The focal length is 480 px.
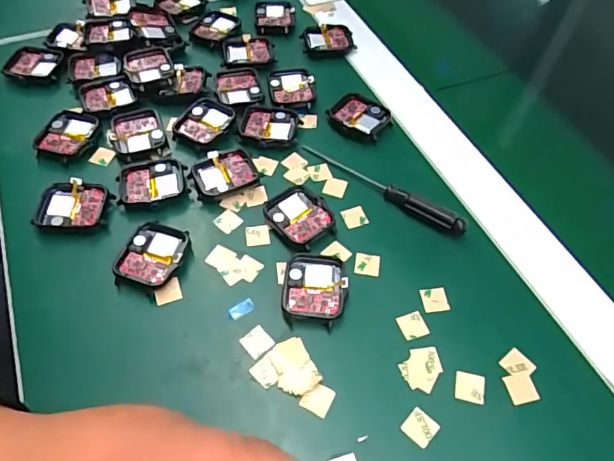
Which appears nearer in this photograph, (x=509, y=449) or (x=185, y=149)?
(x=509, y=449)

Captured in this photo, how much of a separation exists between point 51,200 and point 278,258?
15.8 cm

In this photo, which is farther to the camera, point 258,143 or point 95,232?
point 258,143

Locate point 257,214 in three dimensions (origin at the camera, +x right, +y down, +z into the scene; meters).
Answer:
(-0.034, -0.011, 0.329)

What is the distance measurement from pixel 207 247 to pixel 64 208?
0.10 metres

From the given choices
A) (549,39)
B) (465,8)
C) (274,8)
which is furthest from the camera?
(465,8)

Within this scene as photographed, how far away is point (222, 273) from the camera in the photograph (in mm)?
304

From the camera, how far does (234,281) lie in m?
0.30

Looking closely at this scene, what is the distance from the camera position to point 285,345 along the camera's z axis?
27.5 cm

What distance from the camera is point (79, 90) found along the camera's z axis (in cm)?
38.7

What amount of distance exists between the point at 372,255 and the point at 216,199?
0.11 metres

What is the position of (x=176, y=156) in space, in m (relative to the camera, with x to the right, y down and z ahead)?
(-0.097, -0.055, 0.357)

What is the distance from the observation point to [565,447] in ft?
0.82

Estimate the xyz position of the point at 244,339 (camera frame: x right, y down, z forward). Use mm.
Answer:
(-37, 64, 278)

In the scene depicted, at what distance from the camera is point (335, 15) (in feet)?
1.55

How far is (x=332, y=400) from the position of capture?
26.1 centimetres

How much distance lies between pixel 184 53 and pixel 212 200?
17.3cm

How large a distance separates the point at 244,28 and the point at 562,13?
0.54 m

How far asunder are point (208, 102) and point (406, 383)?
0.838 ft

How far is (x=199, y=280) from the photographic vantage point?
0.990 ft

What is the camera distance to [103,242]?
0.32 m

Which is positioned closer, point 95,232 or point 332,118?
point 95,232

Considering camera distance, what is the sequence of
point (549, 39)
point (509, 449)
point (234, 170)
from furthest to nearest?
point (549, 39) > point (234, 170) > point (509, 449)
